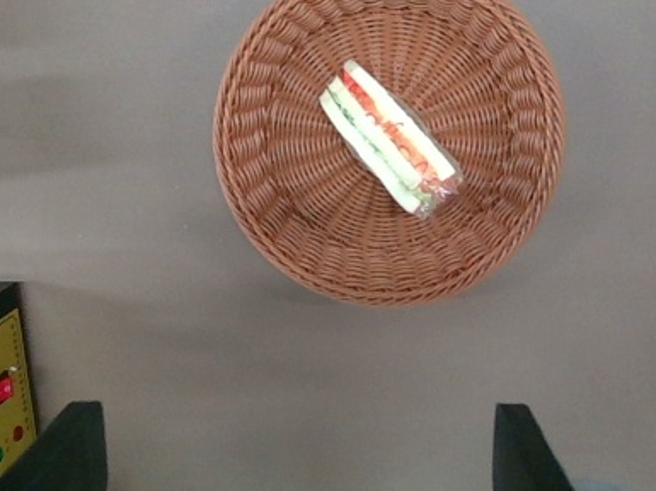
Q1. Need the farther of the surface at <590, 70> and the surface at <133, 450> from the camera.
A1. the surface at <133, 450>

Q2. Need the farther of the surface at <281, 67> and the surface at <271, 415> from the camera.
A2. the surface at <271, 415>

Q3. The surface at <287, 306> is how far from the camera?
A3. 25.6 in, roughly.

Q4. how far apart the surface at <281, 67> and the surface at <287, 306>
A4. About 9.0 in, straight-line.

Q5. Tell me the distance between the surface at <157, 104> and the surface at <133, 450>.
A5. About 14.1 in.

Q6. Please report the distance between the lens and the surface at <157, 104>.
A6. Roughly 23.9 in from the viewpoint.

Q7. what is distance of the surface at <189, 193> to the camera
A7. I'd say 24.7 in.

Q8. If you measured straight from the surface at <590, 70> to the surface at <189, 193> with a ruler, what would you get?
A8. Just about 15.1 in.

